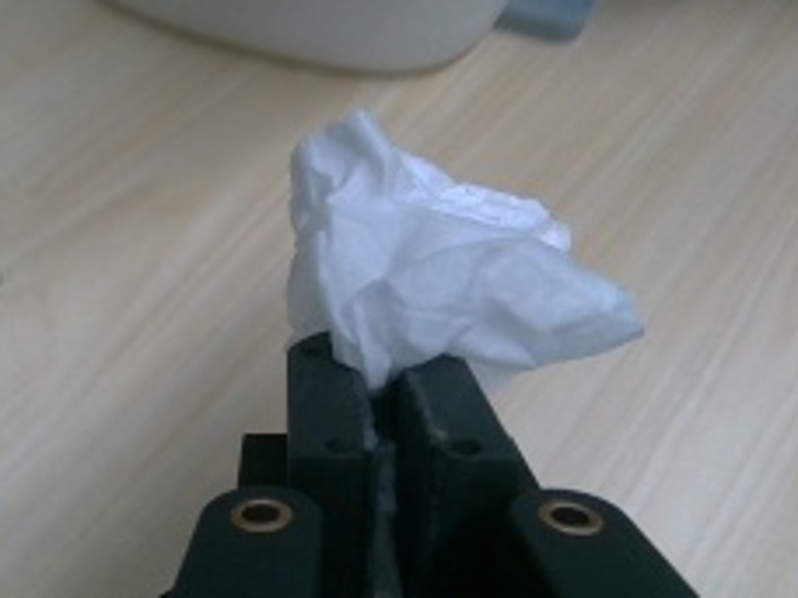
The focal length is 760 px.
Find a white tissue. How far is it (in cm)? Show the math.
Pixel: (439, 274)
Edge pixels: (292, 211), (572, 356)
Apparent size = sqrt((572 - 292)**2 + (356 - 211)**2) = 315 px
Real size ~ 4.8 cm
Depth = focal length * real size / apparent size = 760 * 4.8 / 315 = 11.6 cm
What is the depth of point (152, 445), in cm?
21.0
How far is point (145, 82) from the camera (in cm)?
26.5
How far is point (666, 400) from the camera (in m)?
0.228
